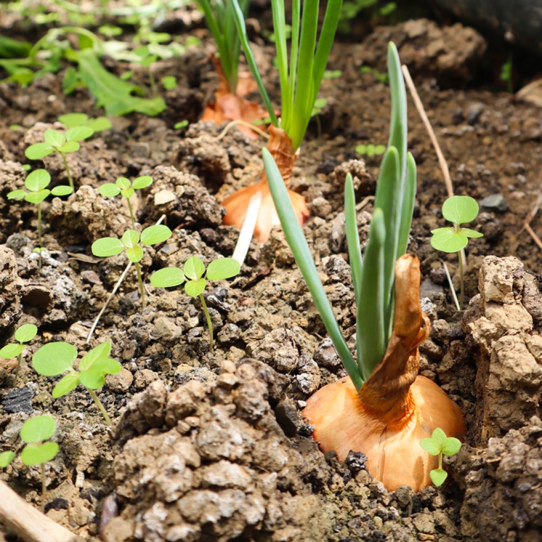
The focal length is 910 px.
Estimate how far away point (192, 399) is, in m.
0.29
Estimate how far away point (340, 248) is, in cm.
39.2
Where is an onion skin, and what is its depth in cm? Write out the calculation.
Position in the image: (389, 401)
Edge pixels: (376, 477), (416, 260)
Size in pixels = √((416 − 376)² + (477 − 260)²) = 221 px
Physical size ≈ 7.4 cm
Distance from the camera = focal length × physical size ÷ size in pixels = 910 × 7.4 ÷ 221 = 30.5 cm
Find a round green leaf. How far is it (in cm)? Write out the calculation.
Position in the image: (54, 358)
Edge pixels: (32, 366), (76, 351)
Size in pixels = √((76 − 32)² + (366 − 351)²) = 46 px
Physical size ≈ 1.5 cm
Distance from the camera = focal length × physical size ÷ size in pixels = 910 × 1.5 ÷ 46 = 29.7 cm
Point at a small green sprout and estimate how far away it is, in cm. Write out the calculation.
Position in the image: (455, 232)
Edge pixels: (459, 196), (461, 306)
Size in pixels = √((461 − 459)² + (306 − 196)²) = 110 px
Physical size ≈ 4.2 cm
Distance from the camera = focal length × physical size ÷ size in pixels = 910 × 4.2 ÷ 110 = 34.7 cm
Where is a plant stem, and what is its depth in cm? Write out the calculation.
Position in the image: (208, 321)
Edge pixels: (202, 293), (211, 351)
Size in pixels = √((211 − 202)² + (351 − 293)²) = 59 px
Physical size ≈ 2.2 cm
Distance from the camera = focal length × physical size ÷ size in pixels = 910 × 2.2 ÷ 59 = 33.9 cm
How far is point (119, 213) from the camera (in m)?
0.40
